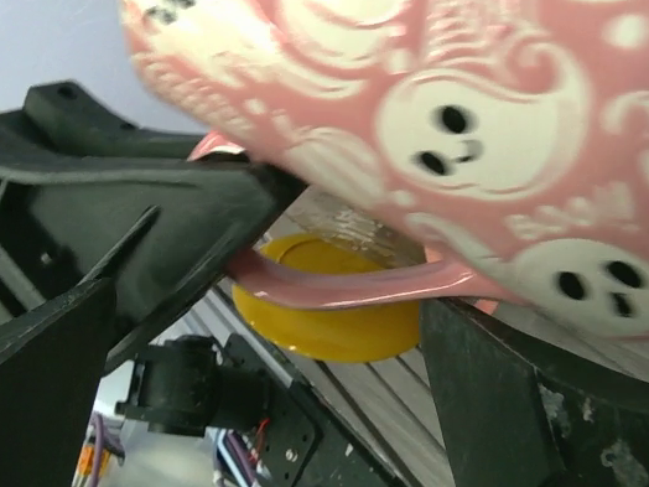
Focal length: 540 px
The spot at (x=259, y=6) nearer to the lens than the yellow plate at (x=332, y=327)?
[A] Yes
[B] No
[A]
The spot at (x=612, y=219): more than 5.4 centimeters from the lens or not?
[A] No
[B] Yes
[B]
